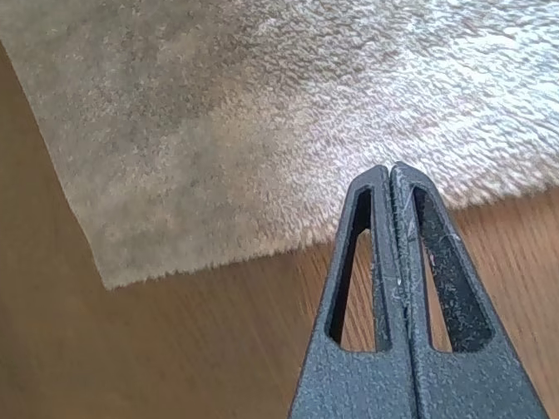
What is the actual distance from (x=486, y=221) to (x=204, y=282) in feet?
0.901

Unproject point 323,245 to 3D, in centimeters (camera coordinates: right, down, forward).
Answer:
(3.5, 2.9, 42.5)

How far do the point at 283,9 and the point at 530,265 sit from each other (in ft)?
0.798

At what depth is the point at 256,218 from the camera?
0.444 m

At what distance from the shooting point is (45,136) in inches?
22.29

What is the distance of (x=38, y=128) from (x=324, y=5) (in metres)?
0.359

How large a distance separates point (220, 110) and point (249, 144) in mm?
36

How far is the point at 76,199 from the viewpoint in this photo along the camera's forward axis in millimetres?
571

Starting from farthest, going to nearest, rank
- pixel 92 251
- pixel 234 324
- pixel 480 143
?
pixel 92 251, pixel 234 324, pixel 480 143

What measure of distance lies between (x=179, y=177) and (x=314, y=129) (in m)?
0.146

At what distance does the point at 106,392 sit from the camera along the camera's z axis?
663 millimetres

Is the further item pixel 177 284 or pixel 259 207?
pixel 177 284

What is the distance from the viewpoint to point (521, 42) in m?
0.294

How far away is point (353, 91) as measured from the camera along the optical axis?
0.364m

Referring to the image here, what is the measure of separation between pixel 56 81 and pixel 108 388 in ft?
1.163

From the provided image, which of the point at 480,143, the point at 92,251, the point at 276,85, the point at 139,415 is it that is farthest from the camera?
the point at 139,415

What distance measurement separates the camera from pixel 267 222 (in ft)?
1.439

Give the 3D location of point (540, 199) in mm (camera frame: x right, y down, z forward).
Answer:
(165, -6, 321)

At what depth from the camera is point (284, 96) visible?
0.396 meters

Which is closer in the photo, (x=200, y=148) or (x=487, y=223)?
(x=487, y=223)

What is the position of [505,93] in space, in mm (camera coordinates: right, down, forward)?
(136, -70, 308)

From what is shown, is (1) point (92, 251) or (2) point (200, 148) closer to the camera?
(2) point (200, 148)

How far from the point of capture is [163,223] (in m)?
0.508
